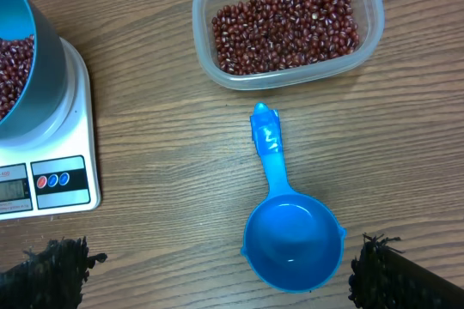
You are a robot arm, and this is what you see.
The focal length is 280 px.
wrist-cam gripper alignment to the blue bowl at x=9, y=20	left by 237 mm / up by 79 mm
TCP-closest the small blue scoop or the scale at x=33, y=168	the small blue scoop
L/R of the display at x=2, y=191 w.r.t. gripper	left
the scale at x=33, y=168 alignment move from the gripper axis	left by 223 mm / down by 78 mm
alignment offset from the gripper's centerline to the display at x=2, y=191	left by 264 mm / down by 106 mm
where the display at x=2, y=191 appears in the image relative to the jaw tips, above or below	above
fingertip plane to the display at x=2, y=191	204 mm
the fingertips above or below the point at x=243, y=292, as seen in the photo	above
